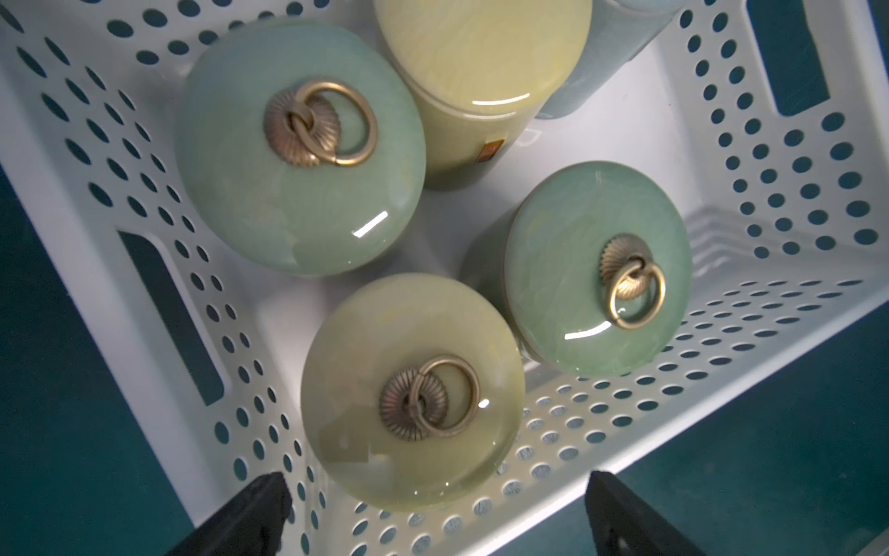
**Question:** closer to the fingers: the white perforated basket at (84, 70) or the green canister at (581, 263)
**Answer:** The green canister

